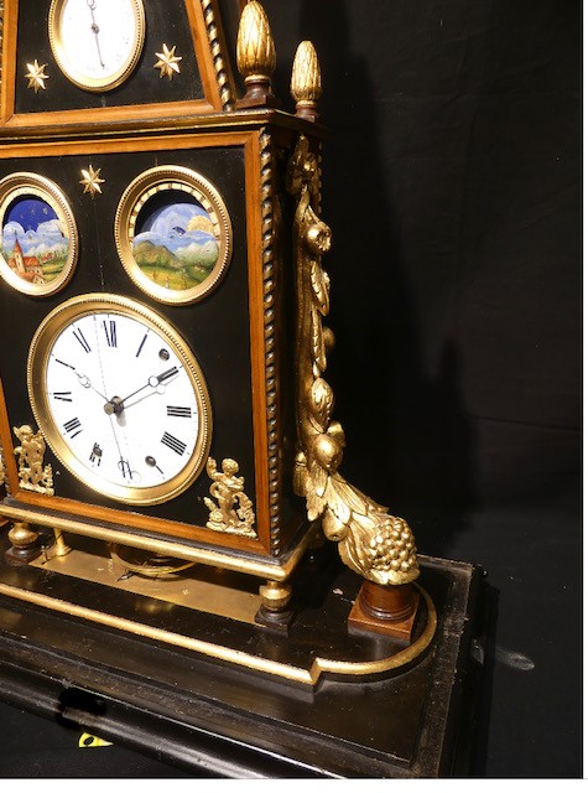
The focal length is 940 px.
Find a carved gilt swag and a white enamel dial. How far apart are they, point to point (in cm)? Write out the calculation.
Carved gilt swag: pixel (315, 403), depth ≈ 64.1 cm
White enamel dial: pixel (120, 399), depth ≈ 66.6 cm
Gap across the image ≈ 13.7 cm
Depth gap = 66.6 - 64.1 = 2.5 cm
Straight-line distance = √(gap across the image² + depth gap²) = √(13.7² + 2.5²) = 13.9 cm
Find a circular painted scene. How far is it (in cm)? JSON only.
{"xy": [173, 236], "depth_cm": 61.4}
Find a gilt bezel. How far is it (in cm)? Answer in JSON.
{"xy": [52, 428], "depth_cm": 70.5}
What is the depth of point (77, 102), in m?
0.615
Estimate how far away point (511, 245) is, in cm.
80.1
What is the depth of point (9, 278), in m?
0.670
